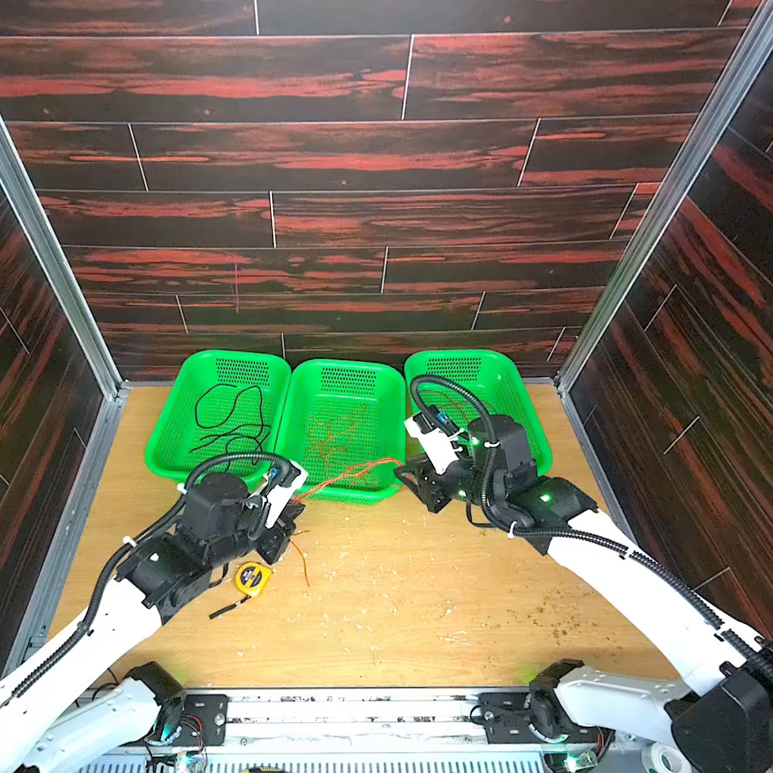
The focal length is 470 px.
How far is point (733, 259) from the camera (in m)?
0.749
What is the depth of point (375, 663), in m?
0.814
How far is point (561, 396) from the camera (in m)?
1.255
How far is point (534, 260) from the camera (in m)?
0.981
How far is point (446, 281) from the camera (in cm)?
101.3
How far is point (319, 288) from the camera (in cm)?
101.7
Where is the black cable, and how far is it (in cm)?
(230, 433), 112.0 cm
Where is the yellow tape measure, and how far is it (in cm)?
(252, 578), 88.5 cm
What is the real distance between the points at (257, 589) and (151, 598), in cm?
40.3
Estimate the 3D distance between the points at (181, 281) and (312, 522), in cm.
58.3
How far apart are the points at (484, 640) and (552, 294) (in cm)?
74.1
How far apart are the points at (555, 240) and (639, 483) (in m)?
0.523
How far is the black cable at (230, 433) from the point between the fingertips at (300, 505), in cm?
43.1
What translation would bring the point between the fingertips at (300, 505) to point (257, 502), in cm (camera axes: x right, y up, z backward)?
-5.8, 1.8, 8.0
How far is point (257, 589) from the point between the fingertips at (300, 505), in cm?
23.8
